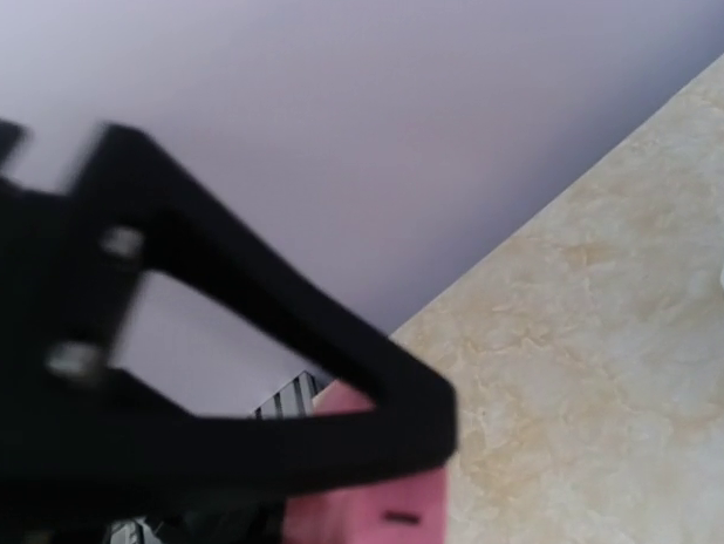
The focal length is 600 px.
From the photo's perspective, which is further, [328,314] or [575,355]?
[575,355]

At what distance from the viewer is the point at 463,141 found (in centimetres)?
57.6

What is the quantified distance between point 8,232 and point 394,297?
581mm

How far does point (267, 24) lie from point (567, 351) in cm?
36.5

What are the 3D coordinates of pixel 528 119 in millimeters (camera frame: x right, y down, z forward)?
(167, -153, 579)

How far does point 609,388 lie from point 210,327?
40.2 cm

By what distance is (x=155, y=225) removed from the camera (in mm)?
91

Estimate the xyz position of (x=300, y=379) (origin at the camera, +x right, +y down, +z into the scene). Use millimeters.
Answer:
(-69, 121, 665)

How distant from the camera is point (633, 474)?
1.134 ft

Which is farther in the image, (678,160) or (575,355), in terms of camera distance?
(678,160)

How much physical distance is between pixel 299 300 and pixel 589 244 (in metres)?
0.46

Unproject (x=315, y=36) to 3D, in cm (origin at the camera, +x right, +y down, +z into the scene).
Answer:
(-4.0, -20.5, 50.1)

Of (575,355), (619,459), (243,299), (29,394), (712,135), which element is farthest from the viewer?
(712,135)

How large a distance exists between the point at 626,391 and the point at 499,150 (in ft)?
0.95

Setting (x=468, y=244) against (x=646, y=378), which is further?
(x=468, y=244)

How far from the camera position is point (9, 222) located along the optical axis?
7.1 cm

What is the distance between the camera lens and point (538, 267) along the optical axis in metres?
0.53

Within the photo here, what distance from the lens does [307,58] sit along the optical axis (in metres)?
0.51

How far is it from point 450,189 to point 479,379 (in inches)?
8.05

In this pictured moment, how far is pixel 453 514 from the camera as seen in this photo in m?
0.42

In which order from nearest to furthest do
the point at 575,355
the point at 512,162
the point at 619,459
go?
1. the point at 619,459
2. the point at 575,355
3. the point at 512,162

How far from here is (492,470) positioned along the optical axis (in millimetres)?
419

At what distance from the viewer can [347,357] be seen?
95mm
